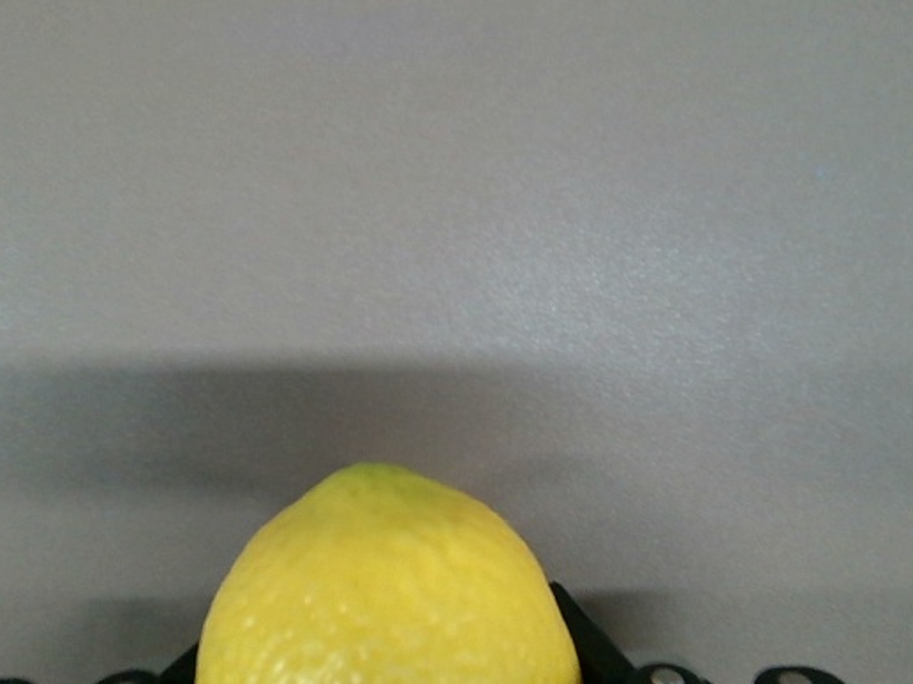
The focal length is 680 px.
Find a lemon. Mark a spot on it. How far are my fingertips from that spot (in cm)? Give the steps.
Where the fingertips would meet: at (415, 600), depth ≈ 16.4 cm
Lemon: at (383, 635), depth ≈ 10.1 cm
Forward = object depth - fingertip depth = 10.1 - 16.4 = -6.3 cm
Right of the fingertips ≈ -0.1 cm
Down from the fingertips ≈ -1.8 cm
Straight-line distance = sqrt(forward^2 + right^2 + down^2) = sqrt((-6.3)^2 + (-0.1)^2 + (-1.8)^2) = 6.6 cm
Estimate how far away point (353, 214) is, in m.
0.153
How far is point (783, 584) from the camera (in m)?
0.150
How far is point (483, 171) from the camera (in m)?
0.153
